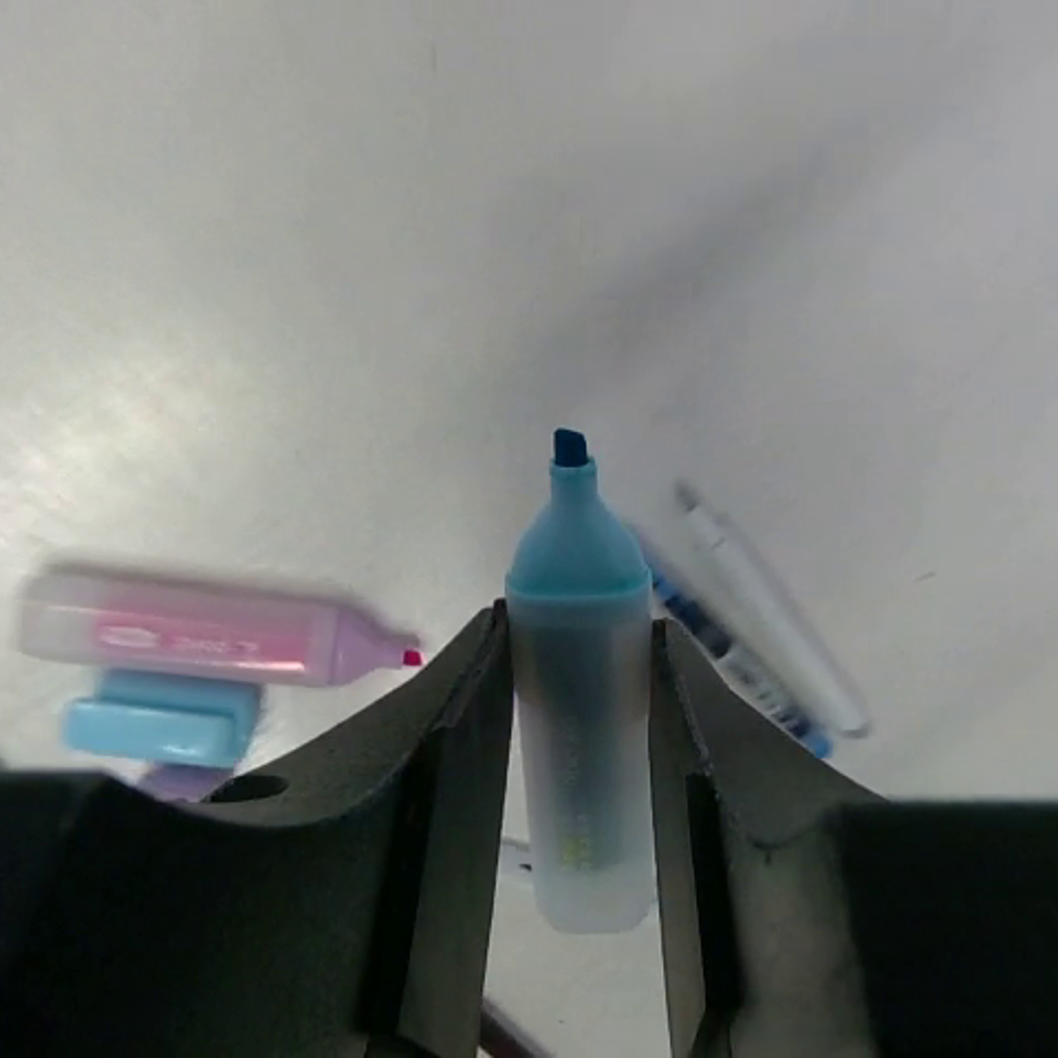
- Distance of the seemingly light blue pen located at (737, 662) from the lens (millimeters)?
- Roughly 274mm from the viewpoint.
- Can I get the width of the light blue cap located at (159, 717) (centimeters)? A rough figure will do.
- The light blue cap located at (159, 717): about 2cm.
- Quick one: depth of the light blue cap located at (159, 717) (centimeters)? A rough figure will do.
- About 22cm from the camera.
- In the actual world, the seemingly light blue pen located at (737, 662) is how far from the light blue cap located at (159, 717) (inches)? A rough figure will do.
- They're about 7in apart.
